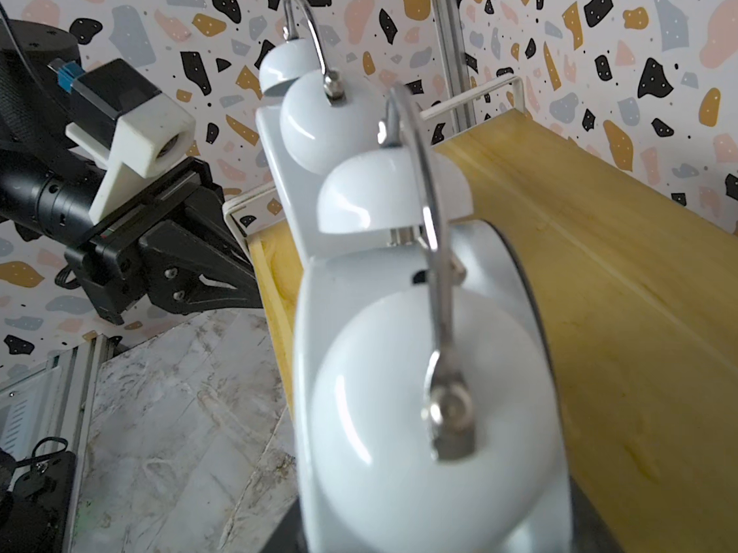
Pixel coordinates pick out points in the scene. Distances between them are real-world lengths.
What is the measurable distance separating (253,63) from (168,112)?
50.0 centimetres

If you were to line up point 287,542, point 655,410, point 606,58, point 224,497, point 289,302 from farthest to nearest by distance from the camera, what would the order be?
point 224,497 → point 606,58 → point 289,302 → point 655,410 → point 287,542

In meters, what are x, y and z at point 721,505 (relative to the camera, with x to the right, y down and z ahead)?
(0.101, 0.061, 0.113)

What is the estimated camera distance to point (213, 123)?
0.720 m

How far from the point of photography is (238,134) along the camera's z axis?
737mm

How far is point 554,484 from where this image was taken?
0.218 feet

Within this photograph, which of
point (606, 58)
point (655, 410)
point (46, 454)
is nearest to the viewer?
point (655, 410)

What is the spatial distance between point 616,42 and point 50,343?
3.084 ft

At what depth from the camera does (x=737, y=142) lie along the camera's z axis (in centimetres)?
33.4

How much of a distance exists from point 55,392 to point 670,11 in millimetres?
947

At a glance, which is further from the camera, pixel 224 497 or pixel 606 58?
pixel 224 497

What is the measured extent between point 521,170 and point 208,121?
597 millimetres

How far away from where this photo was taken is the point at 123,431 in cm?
68.3

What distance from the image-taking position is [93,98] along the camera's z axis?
9.40 inches

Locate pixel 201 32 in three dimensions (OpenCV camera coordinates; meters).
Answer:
(-0.228, -0.322, 0.648)

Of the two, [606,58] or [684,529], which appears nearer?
[684,529]

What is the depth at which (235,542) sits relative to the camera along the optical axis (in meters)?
0.521

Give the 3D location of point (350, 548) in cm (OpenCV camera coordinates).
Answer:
(-0.2, 3.8, 6.9)

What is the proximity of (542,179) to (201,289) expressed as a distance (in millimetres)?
234

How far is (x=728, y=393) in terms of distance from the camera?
130mm

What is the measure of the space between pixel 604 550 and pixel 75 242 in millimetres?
319

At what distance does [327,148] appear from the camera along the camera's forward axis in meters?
0.140

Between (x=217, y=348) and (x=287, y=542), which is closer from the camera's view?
(x=287, y=542)
